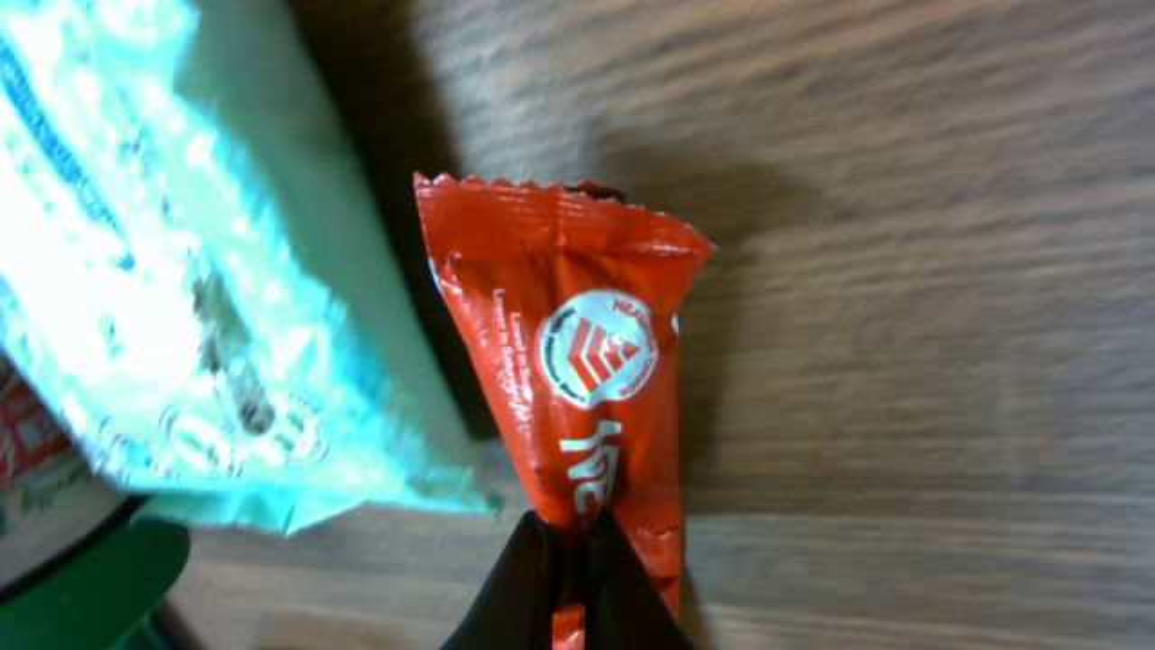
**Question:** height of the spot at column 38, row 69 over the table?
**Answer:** 2.7 cm

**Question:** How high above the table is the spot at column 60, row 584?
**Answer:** 3.7 cm

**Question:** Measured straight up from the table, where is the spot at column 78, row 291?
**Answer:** 2.8 cm

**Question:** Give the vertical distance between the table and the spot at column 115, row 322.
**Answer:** 2.8 cm

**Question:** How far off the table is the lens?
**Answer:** 7.6 cm

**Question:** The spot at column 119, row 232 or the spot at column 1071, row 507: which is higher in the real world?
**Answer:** the spot at column 119, row 232

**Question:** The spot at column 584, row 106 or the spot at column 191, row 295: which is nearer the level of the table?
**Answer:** the spot at column 584, row 106

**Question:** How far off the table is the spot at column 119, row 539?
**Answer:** 2.7 cm

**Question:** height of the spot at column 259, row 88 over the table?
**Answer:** 1.8 cm

